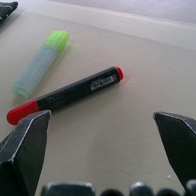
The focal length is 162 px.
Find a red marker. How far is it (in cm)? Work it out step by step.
Location: (65, 94)
Edges: (7, 120), (122, 72)
Apparent size = √((122 − 7)² + (120 − 72)²) = 125 px
Physical size ≈ 12.1 cm
Depth = focal length × physical size / apparent size = 162 × 12.1 / 125 = 15.7 cm
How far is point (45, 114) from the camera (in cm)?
9.0
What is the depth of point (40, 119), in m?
0.082
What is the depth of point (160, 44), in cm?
18.5
